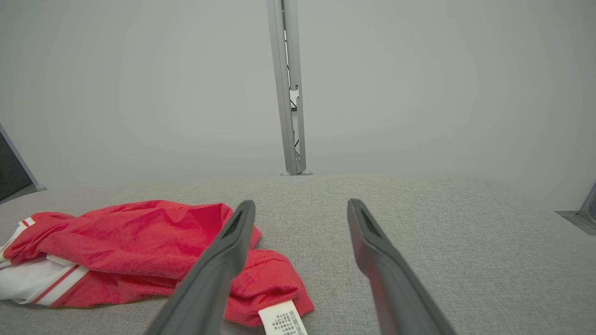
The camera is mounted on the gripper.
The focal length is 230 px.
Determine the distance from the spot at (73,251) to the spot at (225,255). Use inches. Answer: The direct distance between the spot at (73,251) and the spot at (225,255) works out to 8.6 inches.
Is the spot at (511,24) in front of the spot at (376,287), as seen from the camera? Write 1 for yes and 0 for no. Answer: 0
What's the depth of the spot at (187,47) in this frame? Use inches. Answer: The camera sees the spot at (187,47) at a depth of 24.0 inches.
